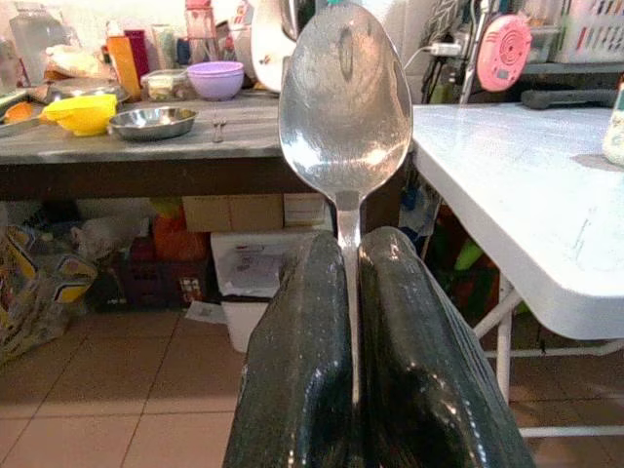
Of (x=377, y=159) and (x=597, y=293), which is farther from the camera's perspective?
(x=597, y=293)

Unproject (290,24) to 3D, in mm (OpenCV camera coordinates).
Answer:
(-55, -508, 990)

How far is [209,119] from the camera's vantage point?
2.657 feet

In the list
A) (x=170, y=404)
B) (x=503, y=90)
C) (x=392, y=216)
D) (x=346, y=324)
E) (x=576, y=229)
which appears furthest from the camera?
(x=170, y=404)

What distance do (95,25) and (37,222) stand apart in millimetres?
630

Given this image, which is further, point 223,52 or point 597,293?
point 223,52

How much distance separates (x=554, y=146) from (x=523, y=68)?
364 millimetres

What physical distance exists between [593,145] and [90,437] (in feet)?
3.956

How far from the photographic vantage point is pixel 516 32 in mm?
839

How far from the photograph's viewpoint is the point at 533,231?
1.202 ft

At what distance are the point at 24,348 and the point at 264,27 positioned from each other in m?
1.152

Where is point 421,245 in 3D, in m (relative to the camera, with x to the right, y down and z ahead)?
(0.287, 0.047, 1.035)

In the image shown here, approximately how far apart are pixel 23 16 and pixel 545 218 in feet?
4.478

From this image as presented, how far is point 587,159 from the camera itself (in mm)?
552

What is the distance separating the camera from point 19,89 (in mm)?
1061

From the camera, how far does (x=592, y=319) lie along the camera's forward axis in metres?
0.286

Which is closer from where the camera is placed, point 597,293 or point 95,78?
point 597,293

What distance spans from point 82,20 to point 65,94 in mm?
458

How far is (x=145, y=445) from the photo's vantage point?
924mm

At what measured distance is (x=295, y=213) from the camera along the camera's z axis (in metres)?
1.263

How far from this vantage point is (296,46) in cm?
12.3

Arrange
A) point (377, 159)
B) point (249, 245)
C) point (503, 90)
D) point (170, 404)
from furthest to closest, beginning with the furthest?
point (249, 245)
point (170, 404)
point (503, 90)
point (377, 159)

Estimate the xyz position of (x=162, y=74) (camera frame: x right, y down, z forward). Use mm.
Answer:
(-376, -384, 990)
